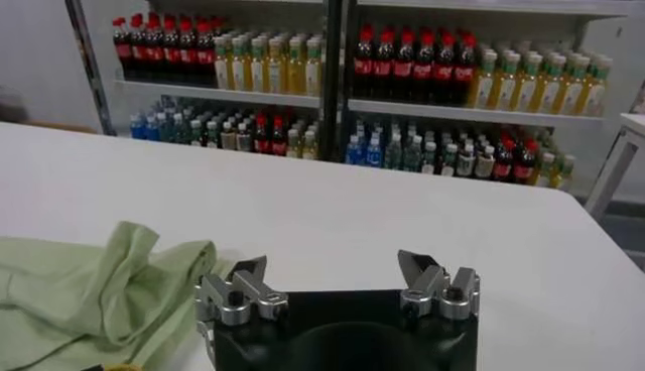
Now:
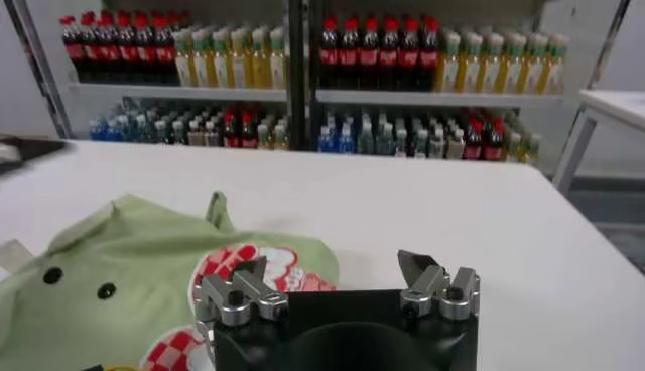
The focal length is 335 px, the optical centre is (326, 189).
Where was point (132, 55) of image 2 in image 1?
[175, 57]
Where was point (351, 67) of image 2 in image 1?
[384, 77]
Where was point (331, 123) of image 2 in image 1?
[360, 132]
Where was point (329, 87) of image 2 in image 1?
[361, 96]
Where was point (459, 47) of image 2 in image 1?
[495, 64]
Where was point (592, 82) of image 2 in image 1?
[635, 105]
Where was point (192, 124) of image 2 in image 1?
[226, 125]
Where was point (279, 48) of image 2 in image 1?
[315, 56]
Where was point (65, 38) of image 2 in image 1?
[115, 38]
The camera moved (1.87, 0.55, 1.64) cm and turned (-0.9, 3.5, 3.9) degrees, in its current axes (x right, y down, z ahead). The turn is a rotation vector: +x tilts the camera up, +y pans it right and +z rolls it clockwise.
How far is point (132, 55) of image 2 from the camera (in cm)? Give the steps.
Same point in image 1: (175, 57)
Lens distortion: small
Corrected for the turn = (175, 57) rotated by (0.9, -3.5, -3.9) degrees = (139, 58)
Parallax in x = 139 - 132 = 7 px, too small to triangulate
Depth ≈ 124.8 cm
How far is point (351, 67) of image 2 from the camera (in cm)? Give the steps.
Same point in image 1: (384, 77)
Lens distortion: small
Corrected for the turn = (384, 77) rotated by (0.9, -3.5, -3.9) degrees = (356, 69)
Parallax in x = 356 - 351 = 5 px, too small to triangulate
Depth ≈ 121.0 cm
